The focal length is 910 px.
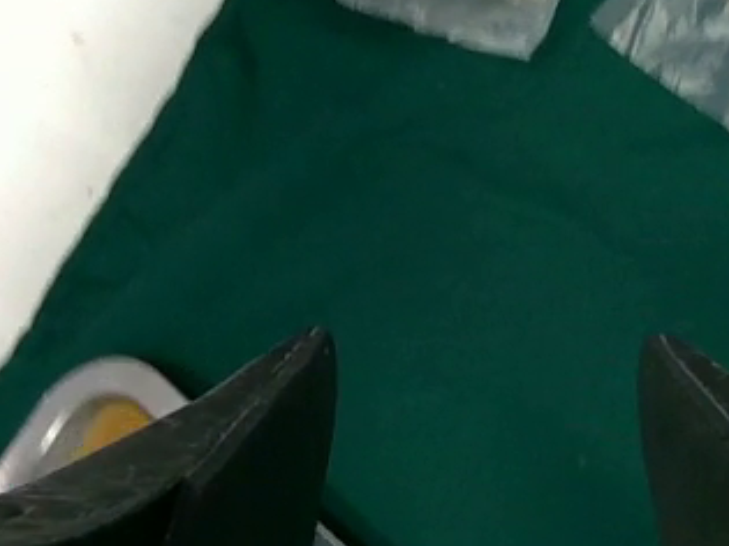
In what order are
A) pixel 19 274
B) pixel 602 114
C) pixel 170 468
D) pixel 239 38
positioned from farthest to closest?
pixel 19 274, pixel 239 38, pixel 602 114, pixel 170 468

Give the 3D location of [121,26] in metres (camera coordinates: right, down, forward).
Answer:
(-0.099, -0.102, 0.386)

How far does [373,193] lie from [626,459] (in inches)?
4.57

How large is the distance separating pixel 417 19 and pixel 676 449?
213 millimetres

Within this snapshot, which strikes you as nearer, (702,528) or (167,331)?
(702,528)

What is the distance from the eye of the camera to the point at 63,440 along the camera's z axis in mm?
333

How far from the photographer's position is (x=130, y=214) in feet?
1.144

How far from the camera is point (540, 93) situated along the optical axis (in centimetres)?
27.7

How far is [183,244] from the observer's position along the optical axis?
1.086ft

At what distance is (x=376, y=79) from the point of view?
30.7cm

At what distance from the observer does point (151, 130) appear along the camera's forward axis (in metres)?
0.352

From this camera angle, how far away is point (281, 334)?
0.305 m

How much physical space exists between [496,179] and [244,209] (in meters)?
0.093

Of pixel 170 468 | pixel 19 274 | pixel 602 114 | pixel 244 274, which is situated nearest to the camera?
pixel 170 468

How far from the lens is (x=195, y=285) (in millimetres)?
324

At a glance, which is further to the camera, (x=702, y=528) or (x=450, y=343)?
(x=450, y=343)

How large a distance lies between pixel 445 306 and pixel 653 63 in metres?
0.096

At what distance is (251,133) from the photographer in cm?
33.0

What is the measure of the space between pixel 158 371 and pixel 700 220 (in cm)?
18.7

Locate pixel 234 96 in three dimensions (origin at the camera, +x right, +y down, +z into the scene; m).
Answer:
(-0.046, -0.065, 0.338)

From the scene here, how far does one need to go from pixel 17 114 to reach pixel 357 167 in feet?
0.593

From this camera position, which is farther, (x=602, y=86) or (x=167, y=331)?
(x=167, y=331)

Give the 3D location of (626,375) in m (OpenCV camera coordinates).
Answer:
(0.072, 0.029, 0.247)
